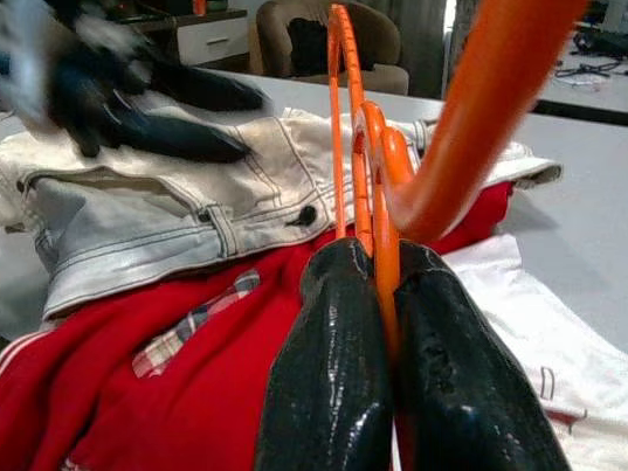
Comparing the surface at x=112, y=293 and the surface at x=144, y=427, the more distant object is the surface at x=112, y=293.
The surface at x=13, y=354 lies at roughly 31.6 cm from the camera.
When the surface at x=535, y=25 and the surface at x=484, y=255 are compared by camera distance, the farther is the surface at x=484, y=255.
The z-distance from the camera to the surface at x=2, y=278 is 40.1 cm.
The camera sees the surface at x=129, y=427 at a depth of 28.0 cm.
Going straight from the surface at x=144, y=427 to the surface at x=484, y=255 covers 28.9 cm.
